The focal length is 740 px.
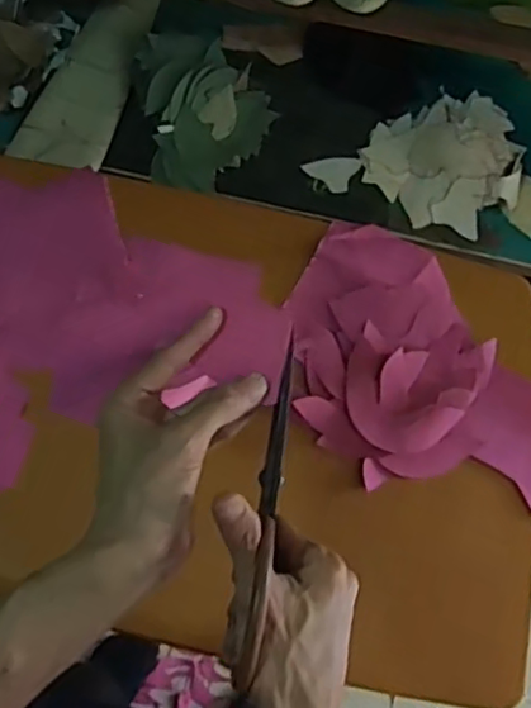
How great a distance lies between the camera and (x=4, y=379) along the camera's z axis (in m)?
0.773

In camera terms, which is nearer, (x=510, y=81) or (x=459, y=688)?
(x=459, y=688)

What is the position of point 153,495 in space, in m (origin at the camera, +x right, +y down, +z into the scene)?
(-0.061, 0.074, 0.408)

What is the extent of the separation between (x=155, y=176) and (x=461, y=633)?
2.082 ft

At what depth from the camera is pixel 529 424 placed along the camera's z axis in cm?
84.6

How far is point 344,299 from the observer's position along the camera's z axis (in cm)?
84.7

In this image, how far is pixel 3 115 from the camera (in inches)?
38.92

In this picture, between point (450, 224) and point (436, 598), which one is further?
point (450, 224)

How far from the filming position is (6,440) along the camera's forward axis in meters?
0.748

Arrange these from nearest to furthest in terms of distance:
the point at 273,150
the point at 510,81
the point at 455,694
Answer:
the point at 455,694 < the point at 273,150 < the point at 510,81

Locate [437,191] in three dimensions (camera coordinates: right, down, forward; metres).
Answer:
(0.235, -0.226, 1.017)

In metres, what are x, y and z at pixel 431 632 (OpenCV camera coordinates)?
(0.155, 0.260, 0.766)

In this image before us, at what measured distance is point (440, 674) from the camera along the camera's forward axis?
0.750 metres

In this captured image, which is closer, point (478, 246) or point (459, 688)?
point (459, 688)

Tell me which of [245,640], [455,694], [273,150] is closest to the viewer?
[245,640]

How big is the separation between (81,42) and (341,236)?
0.450 meters

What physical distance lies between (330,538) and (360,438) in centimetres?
10.4

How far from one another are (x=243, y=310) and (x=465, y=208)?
1.261ft

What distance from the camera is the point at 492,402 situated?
0.836 metres

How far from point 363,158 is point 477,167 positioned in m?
0.152

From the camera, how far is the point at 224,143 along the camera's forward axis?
0.989 metres

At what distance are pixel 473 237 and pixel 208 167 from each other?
37.5 centimetres

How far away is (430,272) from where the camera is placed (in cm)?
87.1
